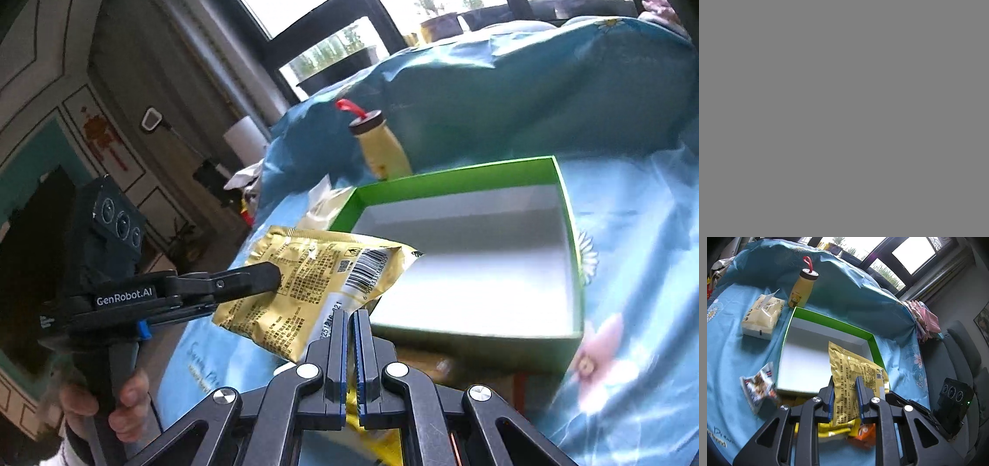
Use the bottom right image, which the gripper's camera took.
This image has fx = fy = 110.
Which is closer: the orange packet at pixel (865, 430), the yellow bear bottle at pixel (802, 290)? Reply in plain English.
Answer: The nearer to the camera, of the orange packet at pixel (865, 430) and the yellow bear bottle at pixel (802, 290), is the orange packet.
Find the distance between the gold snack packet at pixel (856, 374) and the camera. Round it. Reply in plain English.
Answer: The gold snack packet at pixel (856, 374) appears at a camera distance of 12 cm.
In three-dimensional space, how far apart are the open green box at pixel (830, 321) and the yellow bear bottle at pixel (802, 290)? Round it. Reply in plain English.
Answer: The open green box at pixel (830, 321) and the yellow bear bottle at pixel (802, 290) sit about 14 cm from each other.
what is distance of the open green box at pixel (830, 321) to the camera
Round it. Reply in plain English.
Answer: From the viewpoint of this photo, the open green box at pixel (830, 321) is 29 cm away.
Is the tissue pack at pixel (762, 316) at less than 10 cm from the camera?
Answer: nope
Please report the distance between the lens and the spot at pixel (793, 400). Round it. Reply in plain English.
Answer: The depth of the spot at pixel (793, 400) is 17 cm.
